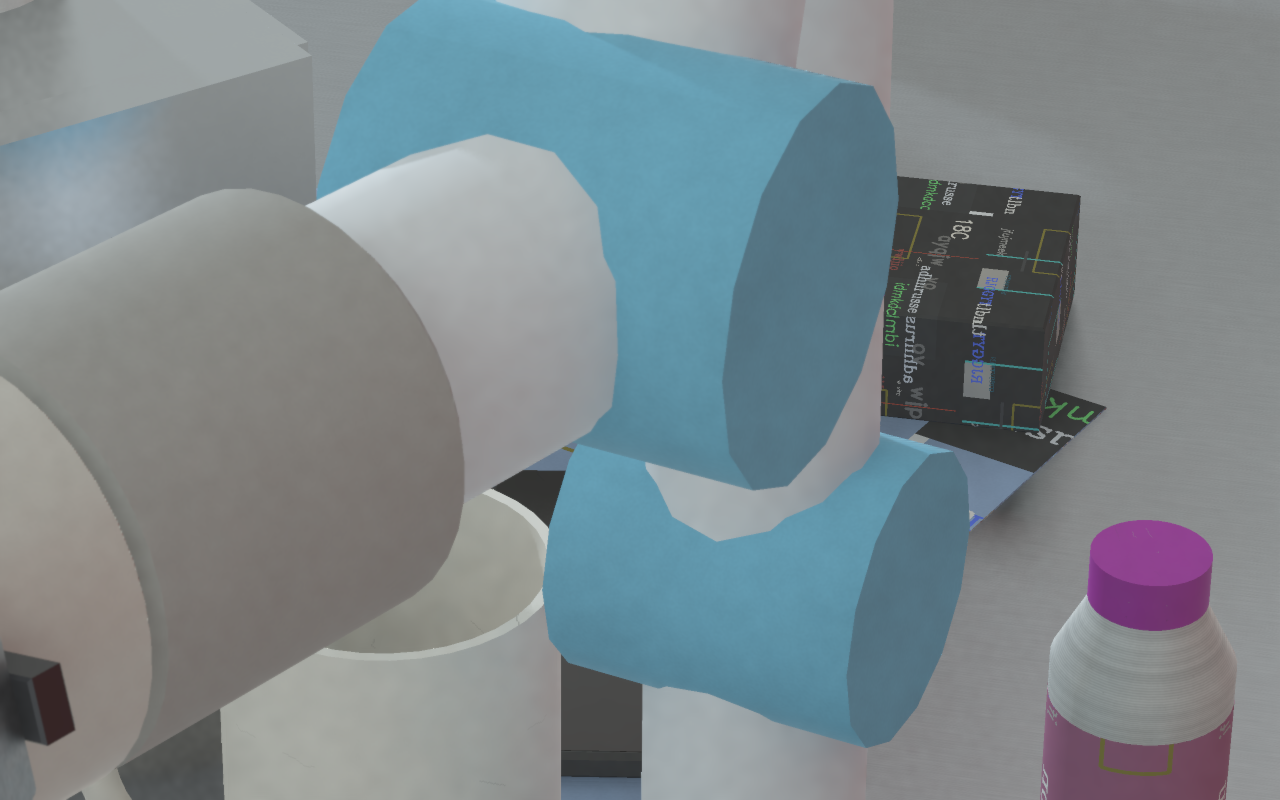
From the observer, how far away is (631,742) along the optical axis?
1.206 metres

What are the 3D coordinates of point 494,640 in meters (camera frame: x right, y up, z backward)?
(-0.034, -0.056, -1.070)

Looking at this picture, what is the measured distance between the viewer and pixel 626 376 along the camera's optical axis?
708 millimetres

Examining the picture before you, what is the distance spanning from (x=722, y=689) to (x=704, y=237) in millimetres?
306

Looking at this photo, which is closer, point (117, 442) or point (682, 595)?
point (117, 442)

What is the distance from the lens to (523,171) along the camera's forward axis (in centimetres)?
70.3

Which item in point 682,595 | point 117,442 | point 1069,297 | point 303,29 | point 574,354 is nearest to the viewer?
point 117,442

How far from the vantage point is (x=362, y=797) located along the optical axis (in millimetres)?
1081

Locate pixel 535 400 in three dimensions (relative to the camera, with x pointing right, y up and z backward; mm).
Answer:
(-16, 0, -692)

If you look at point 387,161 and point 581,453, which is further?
point 581,453

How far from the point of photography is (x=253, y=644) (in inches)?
25.44

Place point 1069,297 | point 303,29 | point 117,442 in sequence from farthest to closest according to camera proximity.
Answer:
point 303,29, point 1069,297, point 117,442

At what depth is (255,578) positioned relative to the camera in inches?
25.19

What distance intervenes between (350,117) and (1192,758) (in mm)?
460

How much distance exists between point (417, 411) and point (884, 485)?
324mm

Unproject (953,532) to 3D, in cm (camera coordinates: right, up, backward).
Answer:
(6.9, -2.9, -101.1)

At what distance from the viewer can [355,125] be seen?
0.721 m

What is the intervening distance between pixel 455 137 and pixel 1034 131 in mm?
830

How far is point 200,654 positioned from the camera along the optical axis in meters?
0.636

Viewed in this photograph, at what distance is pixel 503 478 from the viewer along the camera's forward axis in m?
0.708

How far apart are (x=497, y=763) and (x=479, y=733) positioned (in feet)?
0.040

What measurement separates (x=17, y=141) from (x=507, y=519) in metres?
0.156

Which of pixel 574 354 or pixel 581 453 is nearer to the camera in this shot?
pixel 574 354
